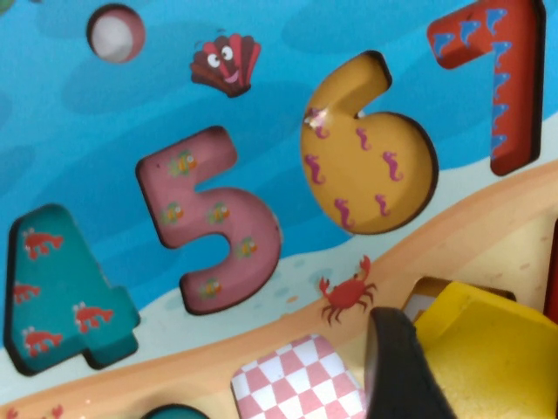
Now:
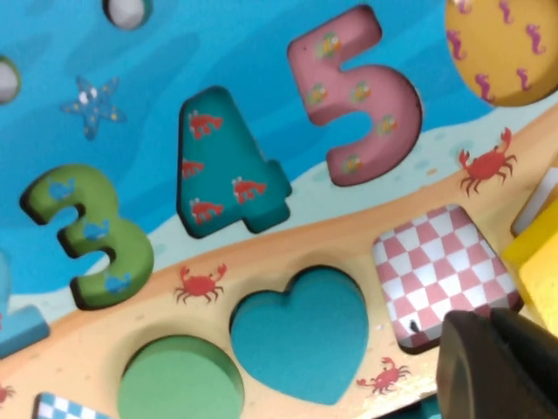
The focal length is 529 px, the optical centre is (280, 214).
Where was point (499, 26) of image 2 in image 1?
[356, 152]
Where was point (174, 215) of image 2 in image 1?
[1, 348]
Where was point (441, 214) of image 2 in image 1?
[306, 342]
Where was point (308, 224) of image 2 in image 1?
[159, 357]
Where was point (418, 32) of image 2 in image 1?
[274, 158]
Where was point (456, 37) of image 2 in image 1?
[314, 162]
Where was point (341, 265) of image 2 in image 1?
[196, 403]
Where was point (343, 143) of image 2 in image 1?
[198, 268]
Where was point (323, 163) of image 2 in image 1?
[176, 290]
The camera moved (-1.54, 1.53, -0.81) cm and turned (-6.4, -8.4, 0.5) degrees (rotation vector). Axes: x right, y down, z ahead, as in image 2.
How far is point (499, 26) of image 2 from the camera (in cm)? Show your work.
Match in image 1: (356, 152)
Lens distortion: small
With the camera's turn undone = (356, 152) rotated by (6.4, 8.4, -0.5) degrees = (439, 87)
Shift in y = 87 - 26 = 61 px
Pixels from centre = 87 - 214 = -127 px
Depth = (focal length * move down - pixels from centre * move ahead) / shift = (529 * 1.53 - (-127) * (-0.81)) / 61 = (809.37 - 102.87) / 61 = 706.5 / 61 = 11.6 cm
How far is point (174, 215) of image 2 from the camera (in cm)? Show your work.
Match in image 1: (1, 348)
Lens distortion: small
With the camera's turn undone = (1, 348) rotated by (6.4, 8.4, -0.5) degrees = (99, 282)
Shift in x = 99 - 174 = -75 px
Pixels from centre = 99 - 280 = -181 px
Depth = (focal length * move right - pixels from centre * move ahead) / shift = (529 * (-1.54) - (-181) * (-0.81)) / (-75) = (-814.66 - 146.61) / (-75) = -961.27 / (-75) = 12.8 cm
